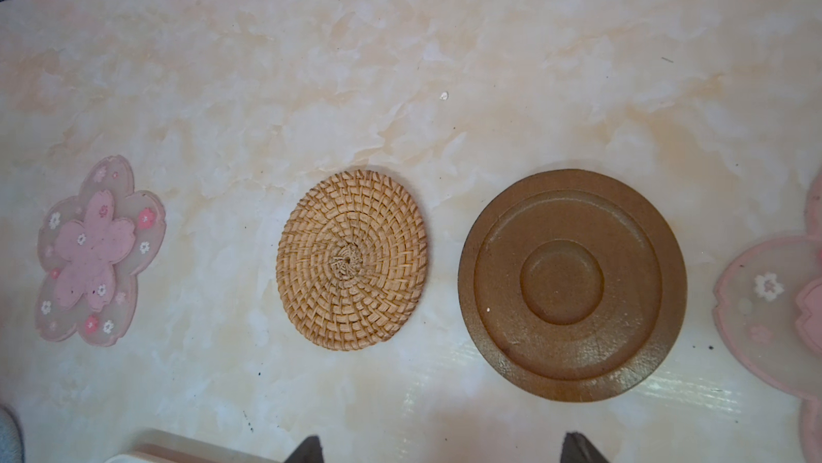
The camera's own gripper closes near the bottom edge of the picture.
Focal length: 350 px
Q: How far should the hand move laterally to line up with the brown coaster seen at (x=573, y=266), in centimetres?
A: right 6.8
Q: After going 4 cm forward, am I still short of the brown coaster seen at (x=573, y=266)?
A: Yes
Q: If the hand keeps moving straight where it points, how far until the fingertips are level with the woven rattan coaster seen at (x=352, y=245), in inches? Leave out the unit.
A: 5.5
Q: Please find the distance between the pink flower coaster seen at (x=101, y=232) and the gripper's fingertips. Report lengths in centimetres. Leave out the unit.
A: 36.1
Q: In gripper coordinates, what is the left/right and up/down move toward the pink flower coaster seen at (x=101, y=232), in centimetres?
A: left 29.1 and down 2.4
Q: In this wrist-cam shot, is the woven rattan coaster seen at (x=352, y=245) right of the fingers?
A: No
